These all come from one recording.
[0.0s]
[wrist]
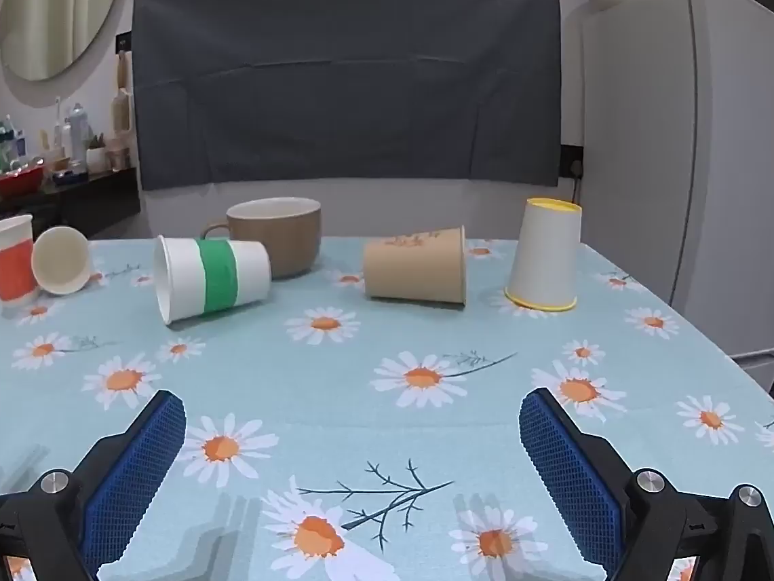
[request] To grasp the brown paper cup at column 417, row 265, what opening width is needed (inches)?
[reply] 2.3 inches wide.
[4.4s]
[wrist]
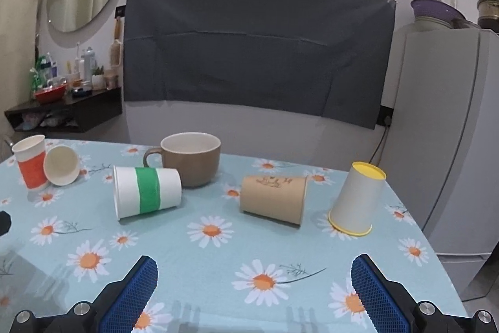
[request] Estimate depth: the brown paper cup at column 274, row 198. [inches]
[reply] It's about 12.2 inches away.
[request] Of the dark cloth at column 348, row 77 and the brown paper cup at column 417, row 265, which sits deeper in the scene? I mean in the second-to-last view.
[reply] That would be the dark cloth.
